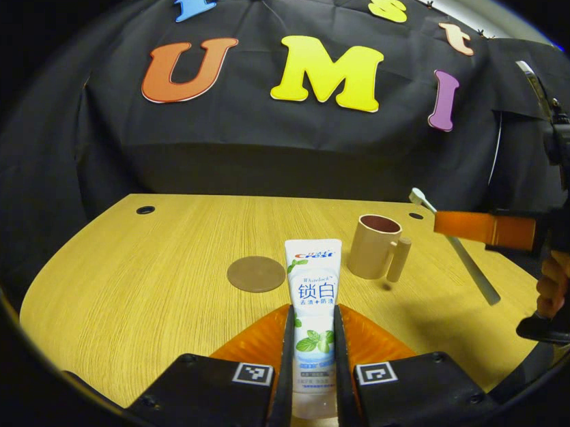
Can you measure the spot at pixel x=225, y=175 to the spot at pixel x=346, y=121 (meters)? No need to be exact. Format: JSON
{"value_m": 0.41}
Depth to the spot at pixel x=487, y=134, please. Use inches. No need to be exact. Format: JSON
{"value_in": 21}
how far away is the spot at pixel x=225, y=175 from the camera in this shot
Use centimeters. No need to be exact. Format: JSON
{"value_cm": 62}
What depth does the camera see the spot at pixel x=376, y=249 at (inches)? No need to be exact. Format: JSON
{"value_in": 12}
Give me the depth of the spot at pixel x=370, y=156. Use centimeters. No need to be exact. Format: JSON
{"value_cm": 66}
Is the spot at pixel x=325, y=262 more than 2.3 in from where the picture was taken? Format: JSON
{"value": true}
